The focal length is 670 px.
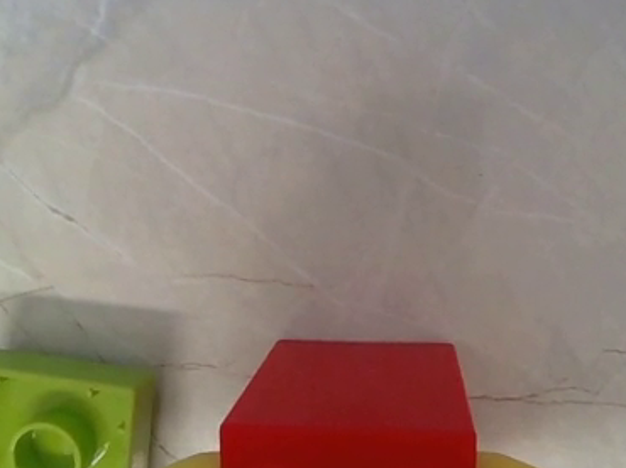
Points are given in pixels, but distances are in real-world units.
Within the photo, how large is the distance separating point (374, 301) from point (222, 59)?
4.9 centimetres

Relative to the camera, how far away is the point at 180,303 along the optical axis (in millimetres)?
121

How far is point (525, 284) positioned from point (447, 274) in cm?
1.4

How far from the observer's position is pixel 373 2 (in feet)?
0.36

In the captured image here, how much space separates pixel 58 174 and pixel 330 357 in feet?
0.19

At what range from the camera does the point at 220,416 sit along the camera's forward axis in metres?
0.12

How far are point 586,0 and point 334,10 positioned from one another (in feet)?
0.14

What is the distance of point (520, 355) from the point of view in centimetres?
11.5

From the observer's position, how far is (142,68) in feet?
0.38

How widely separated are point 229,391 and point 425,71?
2.62 inches

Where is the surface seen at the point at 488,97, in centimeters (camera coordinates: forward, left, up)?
(11.1, -2.9, 2.3)

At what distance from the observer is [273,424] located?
0.08m

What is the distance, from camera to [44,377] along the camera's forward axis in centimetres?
11.1

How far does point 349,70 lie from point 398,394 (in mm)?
56

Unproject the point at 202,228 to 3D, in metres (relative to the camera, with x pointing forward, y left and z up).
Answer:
(0.119, 0.020, 0.001)

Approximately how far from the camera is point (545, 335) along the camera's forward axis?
114 mm

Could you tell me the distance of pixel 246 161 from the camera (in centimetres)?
11.7

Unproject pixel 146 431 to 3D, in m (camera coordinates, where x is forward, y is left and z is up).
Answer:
(0.119, 0.030, -0.035)
